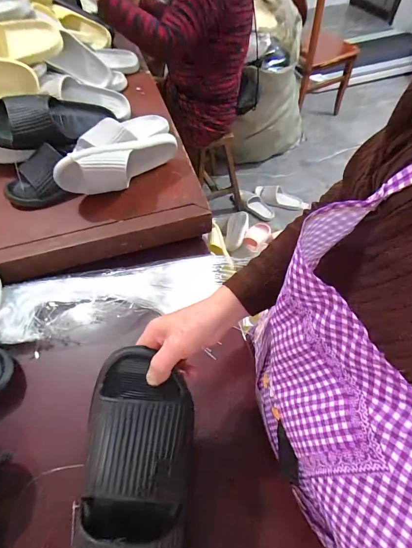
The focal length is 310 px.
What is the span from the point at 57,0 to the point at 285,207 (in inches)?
52.15

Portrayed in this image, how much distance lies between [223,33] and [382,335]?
1159 mm

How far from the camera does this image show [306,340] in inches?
8.69

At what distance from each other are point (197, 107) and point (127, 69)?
0.353 m

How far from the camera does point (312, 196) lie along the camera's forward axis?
1821 mm

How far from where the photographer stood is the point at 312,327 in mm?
213

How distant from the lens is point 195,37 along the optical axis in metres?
0.933

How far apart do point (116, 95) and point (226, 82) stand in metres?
0.558

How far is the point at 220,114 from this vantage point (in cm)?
124.3

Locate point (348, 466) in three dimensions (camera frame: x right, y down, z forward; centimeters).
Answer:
(9.0, 12.1, 19.9)

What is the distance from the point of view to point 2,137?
61.1cm

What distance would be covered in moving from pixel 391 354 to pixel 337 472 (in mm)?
87

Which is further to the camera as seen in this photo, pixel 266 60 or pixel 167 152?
pixel 266 60

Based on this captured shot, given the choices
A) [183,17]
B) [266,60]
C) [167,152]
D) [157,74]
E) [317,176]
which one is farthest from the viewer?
[317,176]

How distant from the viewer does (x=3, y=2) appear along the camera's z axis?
0.707 meters

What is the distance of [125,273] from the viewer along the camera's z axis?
0.604 metres

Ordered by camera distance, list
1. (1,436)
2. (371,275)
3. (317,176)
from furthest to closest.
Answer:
(317,176), (1,436), (371,275)

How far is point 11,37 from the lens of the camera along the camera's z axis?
2.166 ft

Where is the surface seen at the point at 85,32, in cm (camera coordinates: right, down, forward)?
(-37.9, -76.1, 93.6)

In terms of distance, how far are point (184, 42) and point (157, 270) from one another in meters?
0.800

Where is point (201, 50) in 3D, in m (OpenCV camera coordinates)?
(-0.014, -0.742, 0.987)

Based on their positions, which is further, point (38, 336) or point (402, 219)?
point (38, 336)

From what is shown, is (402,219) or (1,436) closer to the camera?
(402,219)
